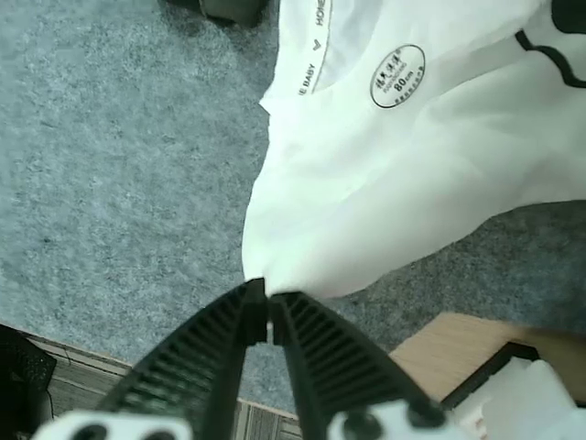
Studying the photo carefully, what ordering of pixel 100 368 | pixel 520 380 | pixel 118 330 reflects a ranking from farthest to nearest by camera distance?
pixel 100 368, pixel 118 330, pixel 520 380

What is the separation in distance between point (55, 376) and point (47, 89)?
1.39 m

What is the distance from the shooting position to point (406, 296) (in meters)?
0.23

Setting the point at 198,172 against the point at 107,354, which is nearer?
the point at 198,172

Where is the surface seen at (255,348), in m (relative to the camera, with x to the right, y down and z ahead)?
(-0.023, 0.083, 0.269)

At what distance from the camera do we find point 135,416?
77 mm

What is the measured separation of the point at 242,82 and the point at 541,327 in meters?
0.21

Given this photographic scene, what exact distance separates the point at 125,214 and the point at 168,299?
0.06 metres

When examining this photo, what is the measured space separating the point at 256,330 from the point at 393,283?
13.1 centimetres

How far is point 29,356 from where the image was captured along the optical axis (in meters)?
1.35

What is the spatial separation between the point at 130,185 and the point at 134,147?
2.5 centimetres

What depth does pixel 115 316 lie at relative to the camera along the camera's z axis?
0.969 feet

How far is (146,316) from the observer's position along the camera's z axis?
0.29 m

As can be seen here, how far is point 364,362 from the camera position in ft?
0.30

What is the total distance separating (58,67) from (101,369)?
125.4 centimetres

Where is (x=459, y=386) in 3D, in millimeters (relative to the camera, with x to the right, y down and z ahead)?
(98, 97, 243)

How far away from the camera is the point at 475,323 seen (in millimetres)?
228

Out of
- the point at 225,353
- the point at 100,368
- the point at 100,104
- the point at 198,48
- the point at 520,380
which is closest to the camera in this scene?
the point at 225,353

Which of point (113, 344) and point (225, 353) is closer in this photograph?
point (225, 353)

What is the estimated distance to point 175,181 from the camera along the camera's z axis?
262mm

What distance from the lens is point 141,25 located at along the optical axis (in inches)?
9.76

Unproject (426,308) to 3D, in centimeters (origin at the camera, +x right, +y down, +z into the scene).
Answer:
(7.5, 4.8, 22.9)

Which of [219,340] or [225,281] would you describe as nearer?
[219,340]
